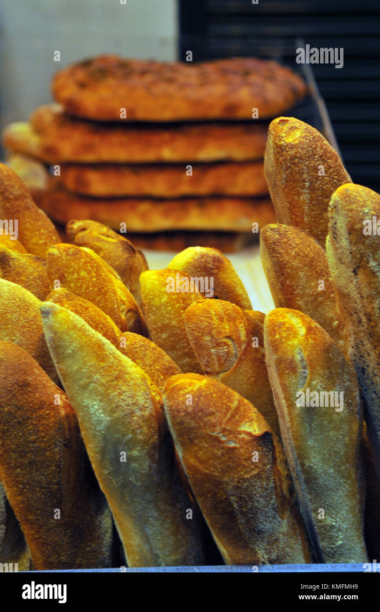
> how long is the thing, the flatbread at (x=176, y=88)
approximately 37.5 cm
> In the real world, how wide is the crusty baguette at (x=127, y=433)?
approximately 6.4 cm
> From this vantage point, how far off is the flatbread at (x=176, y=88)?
approximately 132.8 cm
